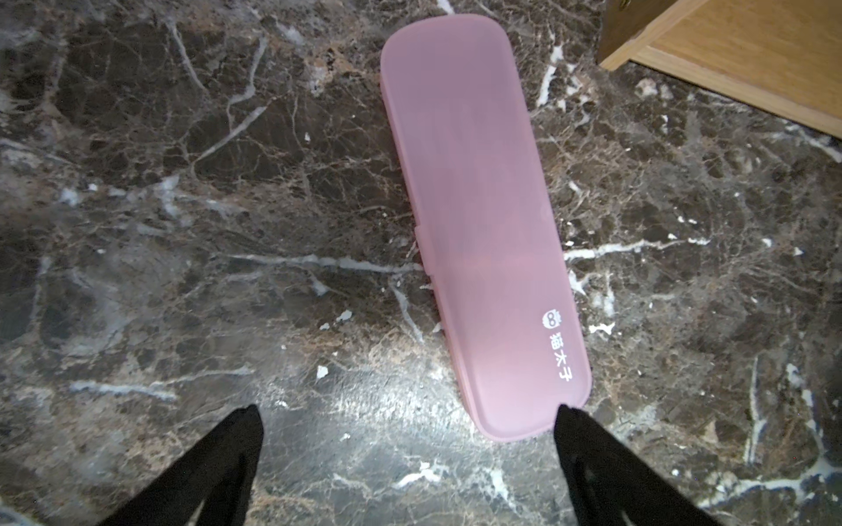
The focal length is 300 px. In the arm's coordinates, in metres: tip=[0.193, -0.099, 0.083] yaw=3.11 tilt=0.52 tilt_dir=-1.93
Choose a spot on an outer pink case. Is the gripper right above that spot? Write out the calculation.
Outer pink case: at (487, 236)
Going straight down, the gripper lands at: (390, 353)
Gap right in the image ≈ 0.052 m
Gap up in the image ≈ 0.062 m
Image right, in the arm's axes = (cos(yaw), sin(yaw)) = (cos(3.11), sin(3.11)) = (-1.000, 0.032)
Image up, in the arm's axes = (-sin(yaw), cos(yaw)) = (-0.032, -1.000)
Move = gap right × image right + gap up × image up = 0.052 × (-1.000, 0.032) + 0.062 × (-0.032, -1.000) = (-0.054, -0.060) m
Target = tip + move = (0.193, -0.099) + (-0.054, -0.060) = (0.139, -0.159) m
Distance to move = √((-0.054)² + (-0.060)²) = 0.081 m
Lined up (within 0.02 m)? 0.081 ≥ 0.02, so no
